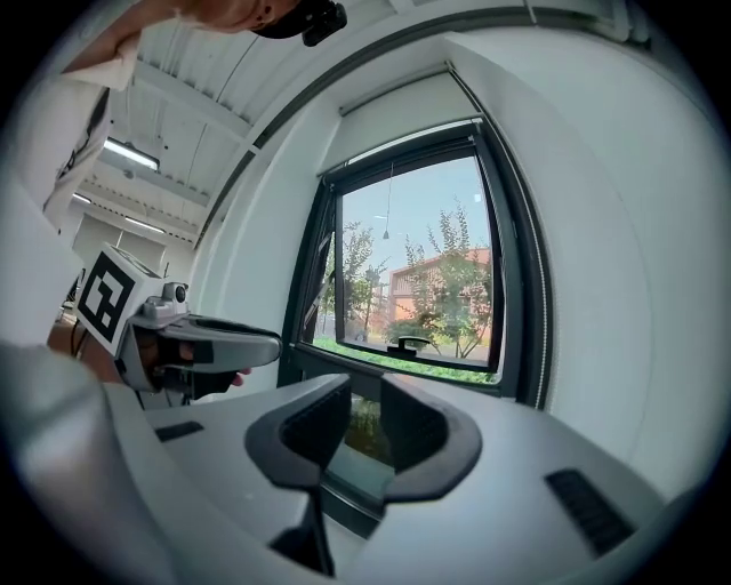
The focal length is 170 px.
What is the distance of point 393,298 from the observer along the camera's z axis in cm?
67.4

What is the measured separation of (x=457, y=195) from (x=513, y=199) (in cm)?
26.4

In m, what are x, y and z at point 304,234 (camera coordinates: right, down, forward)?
(-0.266, -0.234, 0.705)

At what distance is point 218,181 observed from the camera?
68.63 inches

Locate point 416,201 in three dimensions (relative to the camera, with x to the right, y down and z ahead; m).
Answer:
(0.199, -0.346, 0.627)

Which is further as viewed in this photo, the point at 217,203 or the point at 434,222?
the point at 217,203

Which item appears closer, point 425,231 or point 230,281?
point 230,281

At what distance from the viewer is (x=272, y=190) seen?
1.852 feet

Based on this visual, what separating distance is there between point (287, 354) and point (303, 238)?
0.486m

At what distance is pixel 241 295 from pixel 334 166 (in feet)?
2.177

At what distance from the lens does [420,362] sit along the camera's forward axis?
0.595 m

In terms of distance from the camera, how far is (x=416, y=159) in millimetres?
535

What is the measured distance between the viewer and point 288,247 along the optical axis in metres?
0.645

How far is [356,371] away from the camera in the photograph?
1.483 feet

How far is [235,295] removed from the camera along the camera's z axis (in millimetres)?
474

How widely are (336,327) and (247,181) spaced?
1.534 metres

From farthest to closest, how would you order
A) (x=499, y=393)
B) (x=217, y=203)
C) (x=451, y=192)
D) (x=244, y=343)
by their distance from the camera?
(x=217, y=203)
(x=451, y=192)
(x=499, y=393)
(x=244, y=343)
